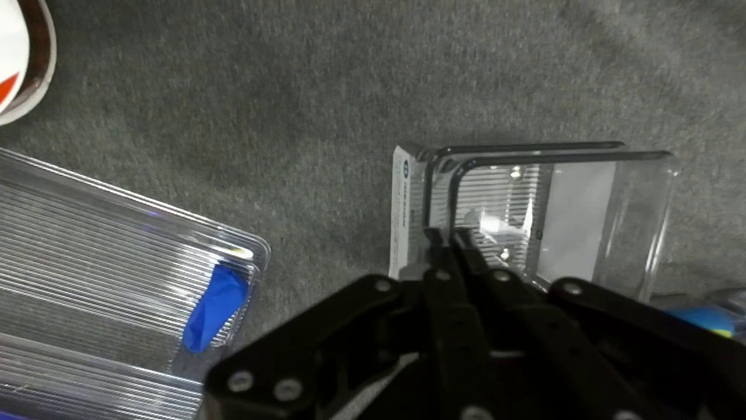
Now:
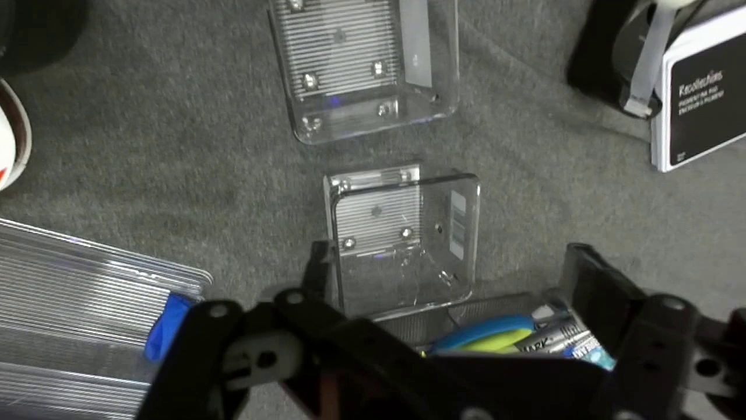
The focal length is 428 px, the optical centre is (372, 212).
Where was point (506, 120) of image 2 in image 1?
[667, 41]
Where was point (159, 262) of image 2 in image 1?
[206, 222]
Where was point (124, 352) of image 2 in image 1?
[160, 337]
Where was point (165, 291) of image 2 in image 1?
[211, 261]
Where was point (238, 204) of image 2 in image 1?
[303, 149]
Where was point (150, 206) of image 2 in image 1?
[194, 147]
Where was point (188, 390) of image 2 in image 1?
on the gripper
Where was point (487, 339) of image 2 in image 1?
hidden
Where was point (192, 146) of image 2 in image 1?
[248, 66]
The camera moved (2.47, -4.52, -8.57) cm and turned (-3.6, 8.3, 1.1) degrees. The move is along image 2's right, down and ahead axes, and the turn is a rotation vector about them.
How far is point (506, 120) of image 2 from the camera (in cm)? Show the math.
In image 1: (667, 41)
Lens distortion: small
Corrected for the turn = (667, 41) rotated by (3.6, -8.3, -1.1) degrees = (586, 20)
Shift in y = 20 - 120 = -100 px
Pixels from centre = 20 - 212 = -192 px
Depth = (focal length × move down - pixels from centre × move ahead) / shift = (428 × (-4.52) - (-192) × (-8.57)) / (-100) = (-1934.56 - 1645.44) / (-100) = -3580 / (-100) = 35.8 cm
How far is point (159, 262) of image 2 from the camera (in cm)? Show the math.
In image 1: (206, 222)
Lens distortion: small
Corrected for the turn = (206, 222) rotated by (3.6, -8.3, -1.1) degrees = (130, 199)
Shift in y = 199 - 262 = -63 px
Pixels from centre = 199 - 212 = -13 px
Depth = (focal length × move down - pixels from centre × move ahead) / shift = (428 × (-4.52) - (-13) × (-8.57)) / (-63) = (-1934.56 - 111.41) / (-63) = -2045.97 / (-63) = 32.5 cm
